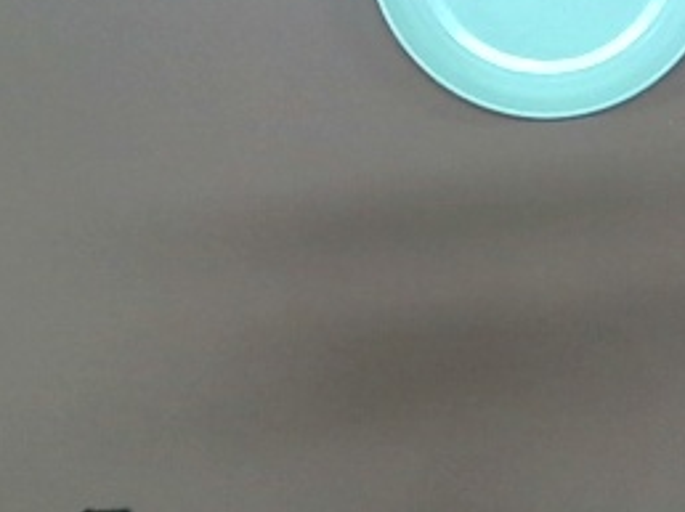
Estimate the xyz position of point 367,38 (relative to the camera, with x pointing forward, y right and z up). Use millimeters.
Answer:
(589, 15, 126)

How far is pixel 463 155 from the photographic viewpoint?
0.602 m

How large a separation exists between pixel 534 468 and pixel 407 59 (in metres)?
0.269

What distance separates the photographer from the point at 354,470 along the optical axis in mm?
670

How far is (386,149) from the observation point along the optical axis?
0.607 metres

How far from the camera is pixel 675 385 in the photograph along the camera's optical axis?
0.626 metres

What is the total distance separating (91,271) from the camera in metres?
0.654

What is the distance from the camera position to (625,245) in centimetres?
60.4

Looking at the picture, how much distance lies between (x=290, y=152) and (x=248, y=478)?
0.212m

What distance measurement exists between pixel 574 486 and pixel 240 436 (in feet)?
0.695

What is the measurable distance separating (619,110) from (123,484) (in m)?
0.388

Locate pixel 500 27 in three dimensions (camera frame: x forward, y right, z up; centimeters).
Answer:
(56.9, 8.9, 12.9)

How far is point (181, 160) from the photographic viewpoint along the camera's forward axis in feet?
2.053

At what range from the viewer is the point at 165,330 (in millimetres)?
659

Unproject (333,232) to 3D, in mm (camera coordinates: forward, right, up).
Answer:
(626, -4, 15)

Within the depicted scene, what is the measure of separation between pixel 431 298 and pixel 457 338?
0.030m

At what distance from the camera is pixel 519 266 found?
24.29 inches

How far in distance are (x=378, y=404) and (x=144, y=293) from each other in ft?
0.516
